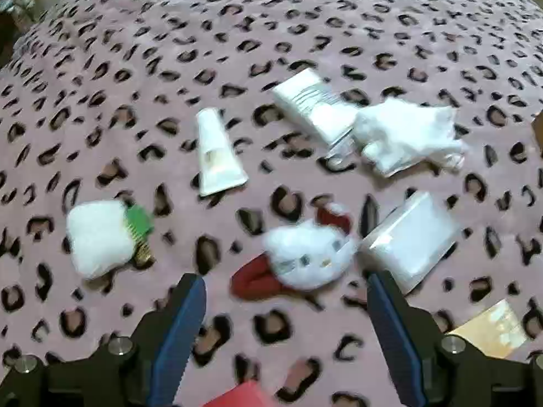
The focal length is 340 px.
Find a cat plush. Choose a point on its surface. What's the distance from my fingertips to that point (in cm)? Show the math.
Where the fingertips would meet: at (285, 277), depth ≈ 13.1 cm
Cat plush: at (306, 255), depth ≈ 26.5 cm
Forward = object depth - fingertip depth = 26.5 - 13.1 = 13.4 cm
Right of the fingertips ≈ 1.7 cm
Down from the fingertips ≈ 1.8 cm
Straight-line distance = sqrt(forward^2 + right^2 + down^2) = sqrt(13.4^2 + 1.7^2 + 1.8^2) = 13.6 cm
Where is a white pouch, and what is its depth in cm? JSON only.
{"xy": [414, 235], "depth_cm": 28.0}
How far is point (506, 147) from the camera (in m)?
0.36
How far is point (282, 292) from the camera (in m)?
0.29
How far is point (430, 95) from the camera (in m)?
0.41
